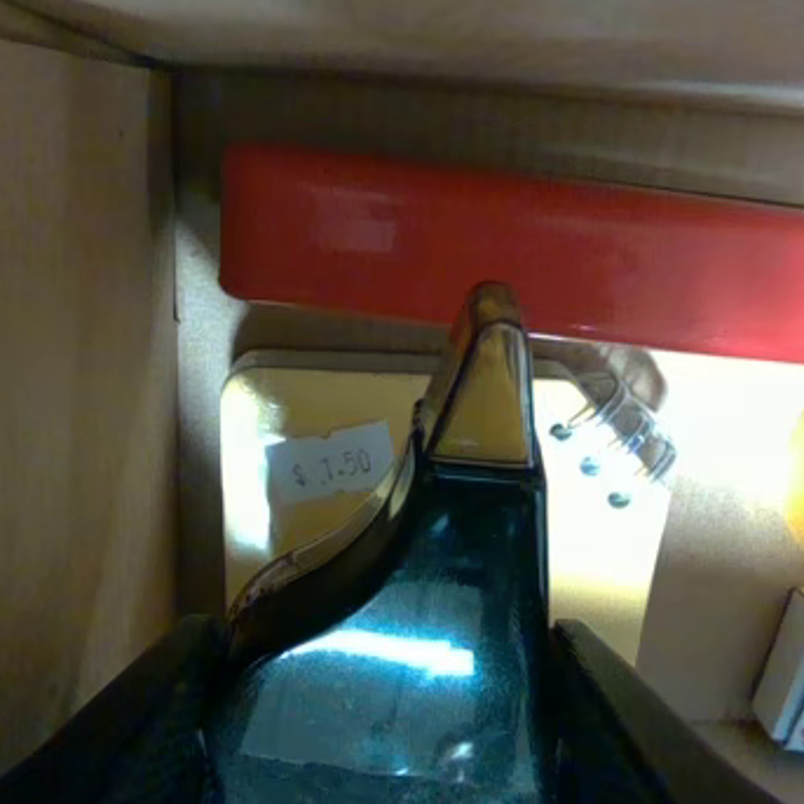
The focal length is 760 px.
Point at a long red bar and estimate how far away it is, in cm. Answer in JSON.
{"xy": [362, 235], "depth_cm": 10.1}
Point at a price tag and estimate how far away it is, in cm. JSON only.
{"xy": [341, 462], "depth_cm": 13.2}
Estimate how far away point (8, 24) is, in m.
0.063
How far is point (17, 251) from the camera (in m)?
0.065
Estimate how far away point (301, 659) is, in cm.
7.5
